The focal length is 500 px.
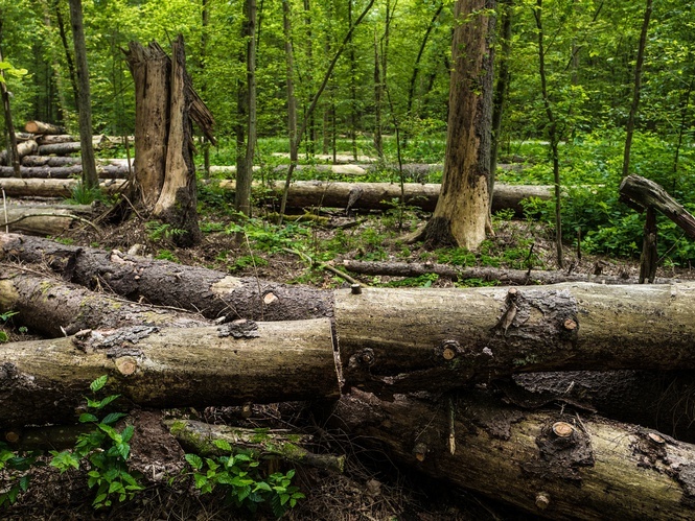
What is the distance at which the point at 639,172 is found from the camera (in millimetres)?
7917

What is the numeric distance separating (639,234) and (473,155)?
2.61 metres

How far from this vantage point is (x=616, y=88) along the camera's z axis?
21.9 ft

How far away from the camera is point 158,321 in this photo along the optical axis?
3.57 m

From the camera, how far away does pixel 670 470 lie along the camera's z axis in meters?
2.30

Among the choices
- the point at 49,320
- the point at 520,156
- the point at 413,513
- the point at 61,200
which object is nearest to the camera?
the point at 413,513

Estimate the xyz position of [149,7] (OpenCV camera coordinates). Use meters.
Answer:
(-4.74, -6.07, 12.01)

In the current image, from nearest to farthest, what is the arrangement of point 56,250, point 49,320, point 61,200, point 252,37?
1. point 49,320
2. point 56,250
3. point 252,37
4. point 61,200

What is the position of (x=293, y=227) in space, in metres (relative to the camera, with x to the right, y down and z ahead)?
(-0.75, -0.46, 6.94)

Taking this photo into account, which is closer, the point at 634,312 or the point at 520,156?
the point at 634,312

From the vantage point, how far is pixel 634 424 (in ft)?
9.01

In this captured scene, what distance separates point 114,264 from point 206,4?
7465 mm

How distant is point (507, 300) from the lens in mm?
2658

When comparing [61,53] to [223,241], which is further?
[61,53]

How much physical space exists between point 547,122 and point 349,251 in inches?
116

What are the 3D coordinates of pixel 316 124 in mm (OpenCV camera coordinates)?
(-1191, -5129, 19027)

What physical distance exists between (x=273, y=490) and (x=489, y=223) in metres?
5.73

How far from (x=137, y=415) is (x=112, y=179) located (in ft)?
37.2

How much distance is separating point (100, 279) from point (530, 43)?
5488 mm

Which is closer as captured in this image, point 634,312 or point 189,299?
point 634,312

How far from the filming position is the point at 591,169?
31.3 feet

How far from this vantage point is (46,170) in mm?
13171

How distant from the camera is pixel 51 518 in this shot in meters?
2.38
